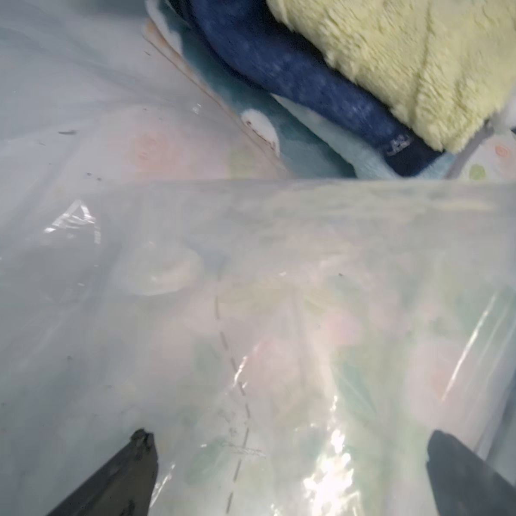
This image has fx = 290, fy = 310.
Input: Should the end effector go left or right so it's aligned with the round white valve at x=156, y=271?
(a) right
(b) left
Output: (b) left
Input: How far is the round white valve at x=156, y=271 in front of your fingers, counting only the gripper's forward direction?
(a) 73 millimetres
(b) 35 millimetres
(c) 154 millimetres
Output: (c) 154 millimetres
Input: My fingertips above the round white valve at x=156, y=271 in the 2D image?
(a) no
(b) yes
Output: (a) no
